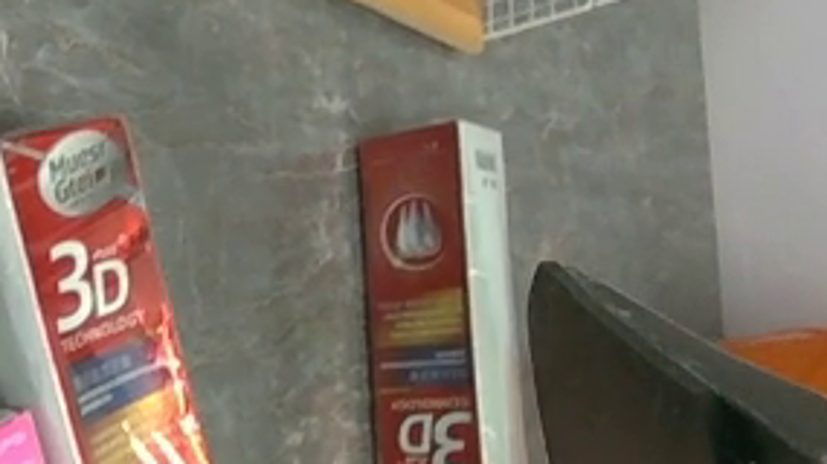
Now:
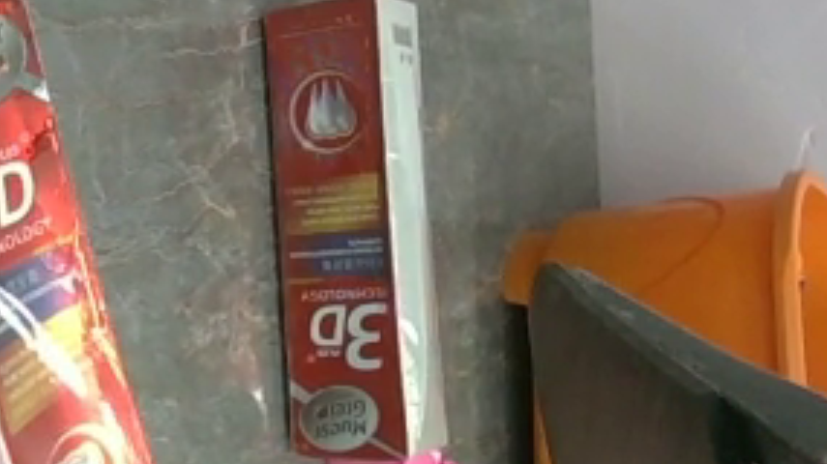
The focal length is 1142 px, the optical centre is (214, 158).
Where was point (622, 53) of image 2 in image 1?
[744, 189]
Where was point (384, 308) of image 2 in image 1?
[468, 417]
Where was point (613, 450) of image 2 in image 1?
on the gripper
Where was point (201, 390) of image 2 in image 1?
out of view
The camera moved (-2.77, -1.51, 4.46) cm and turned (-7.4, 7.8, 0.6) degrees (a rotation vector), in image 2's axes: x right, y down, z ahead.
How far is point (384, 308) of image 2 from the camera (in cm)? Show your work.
Same point in image 1: (468, 417)
Lens distortion: small
Corrected for the turn = (468, 417) rotated by (7.4, -7.8, -0.6) degrees = (307, 260)
Parallax in x = 307 - 384 = -77 px
Pixels from centre = 307 - 214 = 93 px
Depth = (focal length · move right - pixels from centre · move ahead) / parallax = (1142 · (-2.77) - 93 · 4.46) / (-77) = (-3163.34 - 414.78) / (-77) = -3578.12 / (-77) = 46.5 cm
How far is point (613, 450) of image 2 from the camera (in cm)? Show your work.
Same point in image 1: it moves with the camera, so can't triangulate
Depth ≈ 11.8 cm
